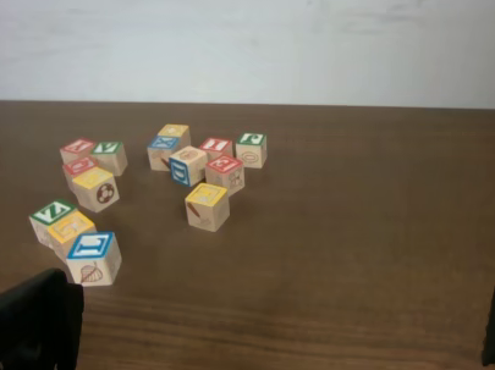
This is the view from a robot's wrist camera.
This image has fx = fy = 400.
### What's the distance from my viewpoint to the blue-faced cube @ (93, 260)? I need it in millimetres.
approximately 303 mm

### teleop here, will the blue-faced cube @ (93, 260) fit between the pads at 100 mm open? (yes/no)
yes

